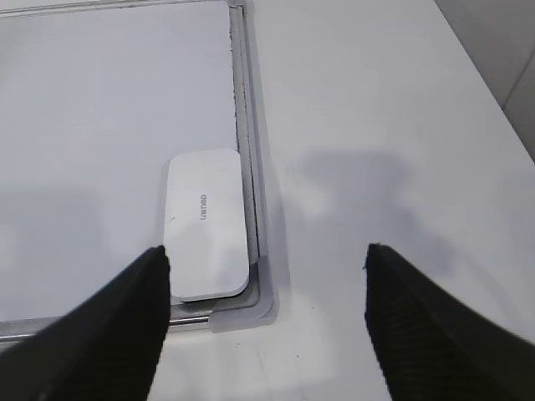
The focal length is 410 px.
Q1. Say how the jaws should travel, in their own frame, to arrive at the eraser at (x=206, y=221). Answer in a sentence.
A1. It's 4.2 cm left, 8.1 cm down and 17.4 cm forward.

